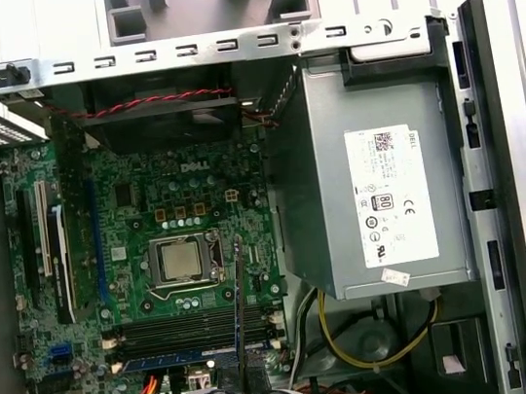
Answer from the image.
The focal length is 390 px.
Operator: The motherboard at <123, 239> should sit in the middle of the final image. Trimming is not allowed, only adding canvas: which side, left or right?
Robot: Left
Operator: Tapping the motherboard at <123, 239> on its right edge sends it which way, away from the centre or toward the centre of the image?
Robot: Away from the centre
